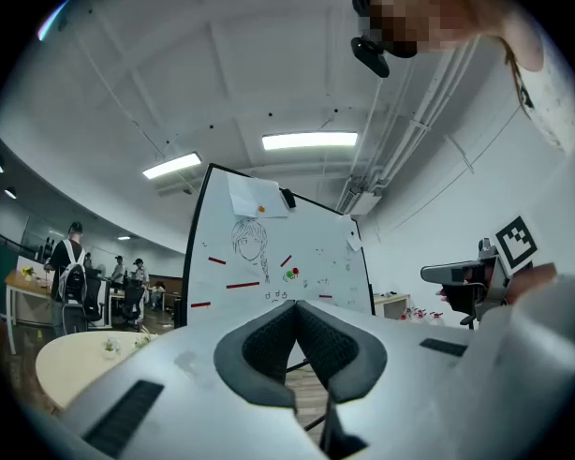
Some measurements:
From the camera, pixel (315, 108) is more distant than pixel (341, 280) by 3.3 ft.
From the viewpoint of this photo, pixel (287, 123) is 6.8 ft away.
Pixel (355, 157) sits 6.5 ft from the camera.
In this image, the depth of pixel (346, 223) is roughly 3.6 ft.
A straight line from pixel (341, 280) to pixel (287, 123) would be 8.2 ft long.
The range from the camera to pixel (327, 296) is 2.3 ft.
